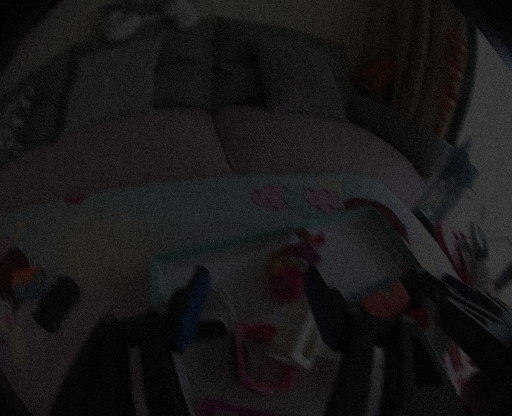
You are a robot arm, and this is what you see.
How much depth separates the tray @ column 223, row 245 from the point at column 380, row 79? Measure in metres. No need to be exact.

0.64 metres.

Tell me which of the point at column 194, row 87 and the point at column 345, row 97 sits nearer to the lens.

The point at column 194, row 87 is closest.

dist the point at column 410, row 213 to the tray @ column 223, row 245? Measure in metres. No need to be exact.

About 0.38 metres, straight-line.

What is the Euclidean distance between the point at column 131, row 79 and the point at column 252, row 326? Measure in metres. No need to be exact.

It comes to 0.79 metres.

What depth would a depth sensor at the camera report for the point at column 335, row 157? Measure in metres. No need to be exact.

Roughly 0.45 metres from the viewpoint.

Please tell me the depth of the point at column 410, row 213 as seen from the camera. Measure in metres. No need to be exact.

That's 0.31 metres.

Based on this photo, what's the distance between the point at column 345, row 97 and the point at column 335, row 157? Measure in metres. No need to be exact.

That's roughly 0.73 metres.

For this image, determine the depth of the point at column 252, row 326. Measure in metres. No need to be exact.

Estimated at 0.14 metres.

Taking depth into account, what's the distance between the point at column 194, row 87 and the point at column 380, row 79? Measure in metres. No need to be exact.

Straight line: 1.13 metres.

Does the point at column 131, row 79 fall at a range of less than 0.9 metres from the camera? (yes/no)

Yes.

